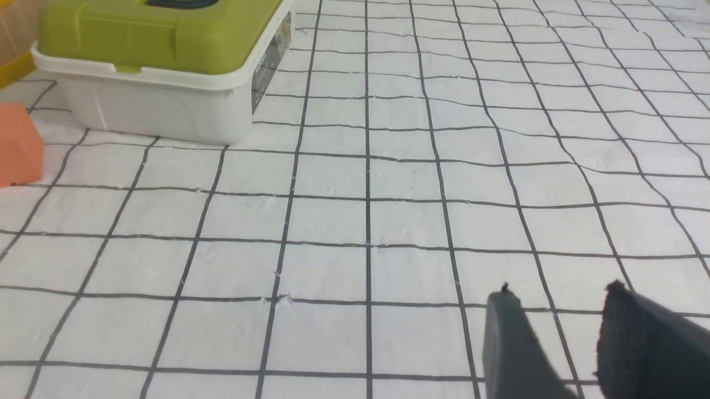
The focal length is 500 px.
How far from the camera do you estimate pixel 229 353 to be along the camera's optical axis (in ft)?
0.782

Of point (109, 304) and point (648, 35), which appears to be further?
point (648, 35)

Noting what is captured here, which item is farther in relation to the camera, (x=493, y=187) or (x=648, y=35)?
(x=648, y=35)

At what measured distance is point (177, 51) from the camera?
0.987ft

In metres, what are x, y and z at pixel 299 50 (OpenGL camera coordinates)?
(-0.063, 0.151, -0.481)

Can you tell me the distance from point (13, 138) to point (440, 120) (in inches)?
11.26

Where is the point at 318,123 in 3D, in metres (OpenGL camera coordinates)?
(-0.036, 0.066, -0.388)

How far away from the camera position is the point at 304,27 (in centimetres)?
52.0

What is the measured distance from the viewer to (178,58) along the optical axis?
303 millimetres

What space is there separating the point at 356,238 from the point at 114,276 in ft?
0.437

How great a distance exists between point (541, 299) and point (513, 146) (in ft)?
0.466

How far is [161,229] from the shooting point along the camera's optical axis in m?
0.297

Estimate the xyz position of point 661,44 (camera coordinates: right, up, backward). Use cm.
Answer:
(30.3, 16.8, -51.7)

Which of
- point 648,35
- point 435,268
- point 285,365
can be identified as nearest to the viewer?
point 285,365

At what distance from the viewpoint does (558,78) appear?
45.5 cm

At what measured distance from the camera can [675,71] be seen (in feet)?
1.559

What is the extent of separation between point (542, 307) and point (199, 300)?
179 mm

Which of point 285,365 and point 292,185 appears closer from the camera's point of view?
point 285,365

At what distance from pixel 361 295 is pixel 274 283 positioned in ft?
0.156

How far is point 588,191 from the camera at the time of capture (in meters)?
0.339

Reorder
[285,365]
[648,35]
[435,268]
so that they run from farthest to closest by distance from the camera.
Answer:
[648,35] → [435,268] → [285,365]

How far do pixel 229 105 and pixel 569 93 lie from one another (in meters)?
0.288

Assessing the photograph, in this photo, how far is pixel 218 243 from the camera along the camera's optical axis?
11.46 inches
